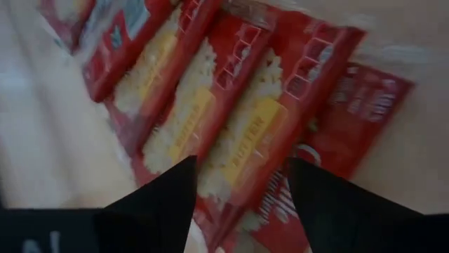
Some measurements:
Question: Determine whether the gripper is lined up with the popcorn bag at column 312, row 46 to a tolerance of 42 mm.
1: No
2: Yes
Answer: 1

Question: Determine the axial distance between the fingertips and the popcorn bag at column 312, row 46.
1: 112 mm
2: 52 mm
Answer: 2

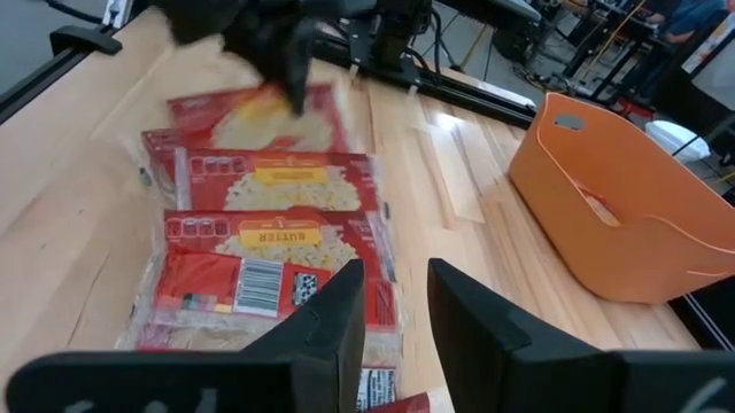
Question: Determine the axial distance between the fingertips and the basket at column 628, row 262.
1: 241 mm
2: 148 mm
3: 56 mm
4: 91 mm
Answer: 1

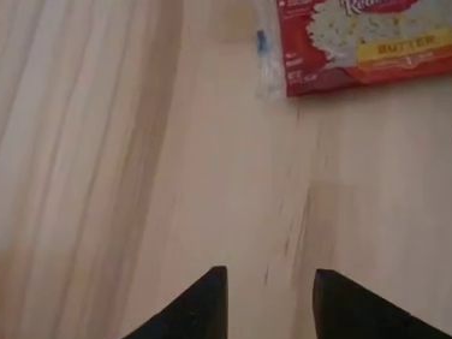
Question: Determine the axial distance between the fingertips and the popcorn bag at column 338, row 43.
1: 44 mm
2: 206 mm
3: 95 mm
4: 21 mm
Answer: 2

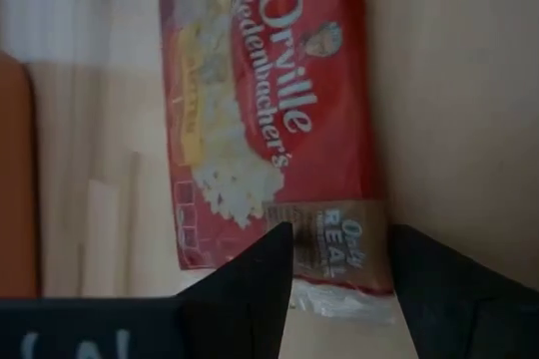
Question: Determine the axial distance between the fingertips and the popcorn bag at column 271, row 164. Use millimetres.
Answer: 19 mm

